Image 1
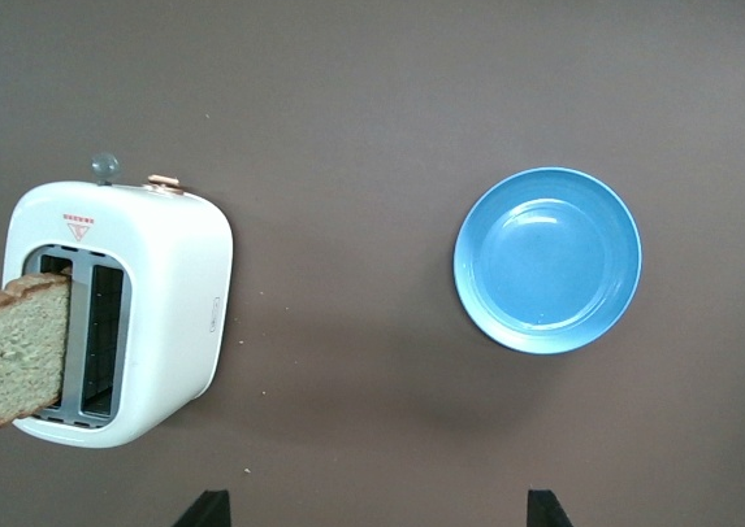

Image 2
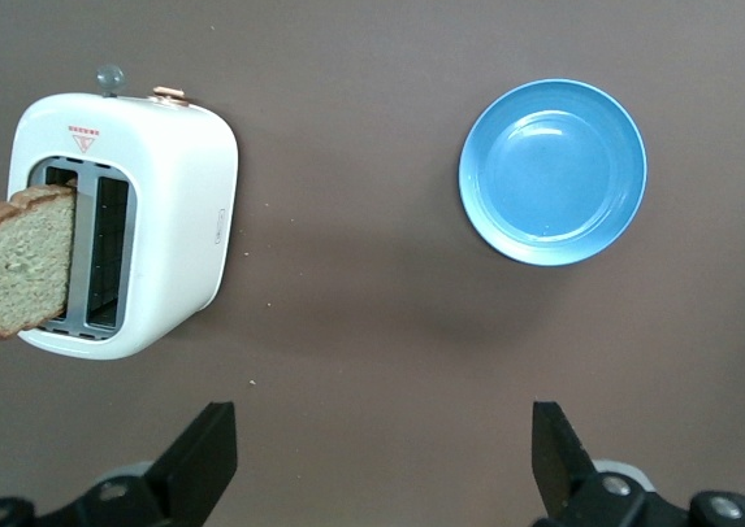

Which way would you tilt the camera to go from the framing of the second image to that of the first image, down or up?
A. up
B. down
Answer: A
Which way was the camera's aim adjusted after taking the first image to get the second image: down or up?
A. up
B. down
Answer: B
